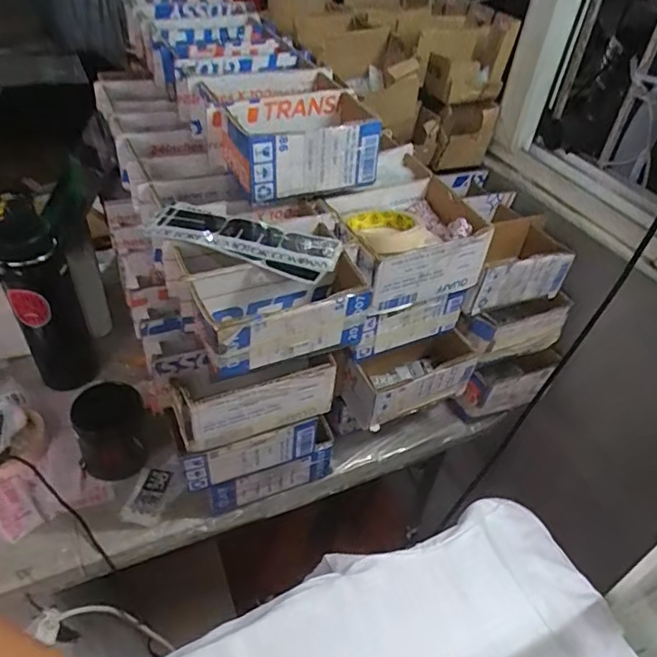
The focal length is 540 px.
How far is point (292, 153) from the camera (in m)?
0.57
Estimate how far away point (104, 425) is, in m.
0.64
